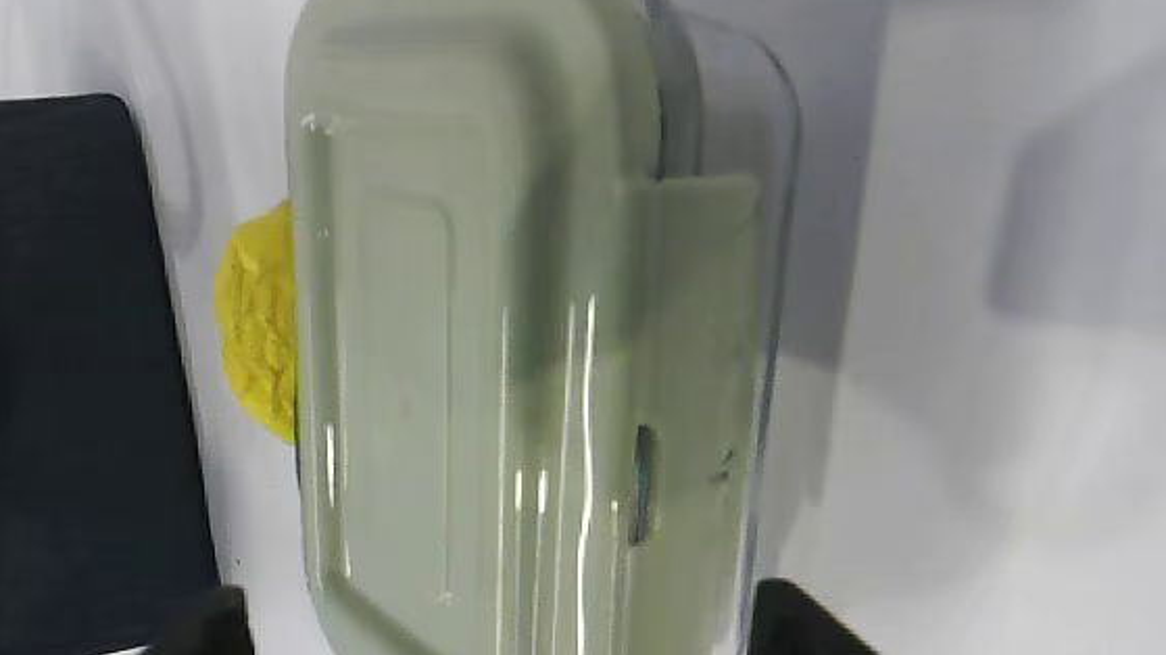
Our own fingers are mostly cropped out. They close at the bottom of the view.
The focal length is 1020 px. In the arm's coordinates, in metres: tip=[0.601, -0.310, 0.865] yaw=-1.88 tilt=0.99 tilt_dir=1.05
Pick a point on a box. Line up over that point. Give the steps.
Box: at (520, 391)
Spot straight below the gripper: (928, 514)
Gap right in the image ≈ -0.028 m
Gap up in the image ≈ 0.024 m
Image right, in the arm's axes = (cos(yaw), sin(yaw)) = (cos(-1.88), sin(-1.88)) = (-0.304, -0.953)
Image up, in the arm's axes = (-sin(yaw), cos(yaw)) = (0.953, -0.304)
Move = gap right × image right + gap up × image up = -0.028 × (-0.304, -0.953) + 0.024 × (0.953, -0.304) = (0.031, 0.019) m
New position = tip + move = (0.601, -0.310) + (0.031, 0.019) = (0.632, -0.291) m
Distance to move = √(0.031² + 0.019²) = 0.036 m
Lined up already (within 0.02 m)? 0.036 ≥ 0.02, so no
